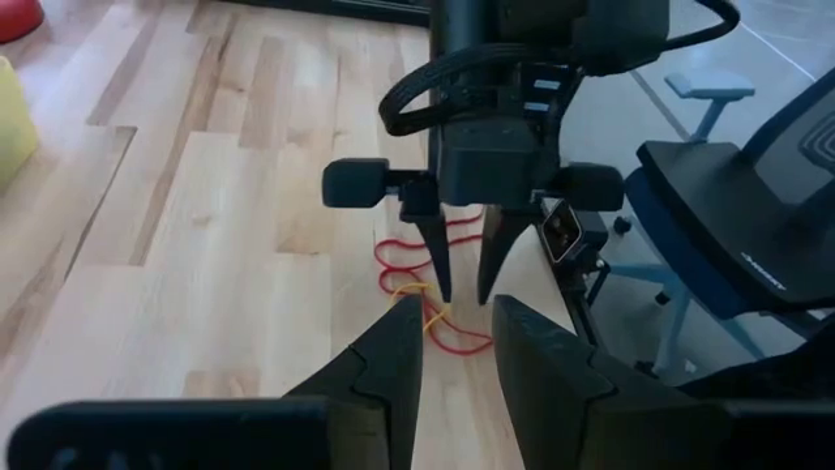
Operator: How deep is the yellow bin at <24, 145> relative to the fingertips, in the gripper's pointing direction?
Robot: Around 239 millimetres to go.
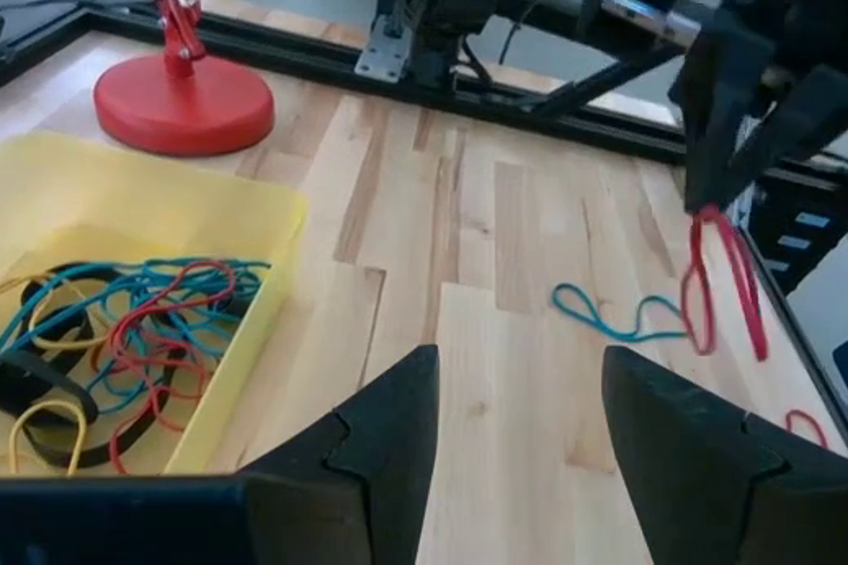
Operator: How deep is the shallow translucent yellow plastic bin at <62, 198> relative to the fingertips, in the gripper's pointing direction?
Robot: Around 261 millimetres to go.
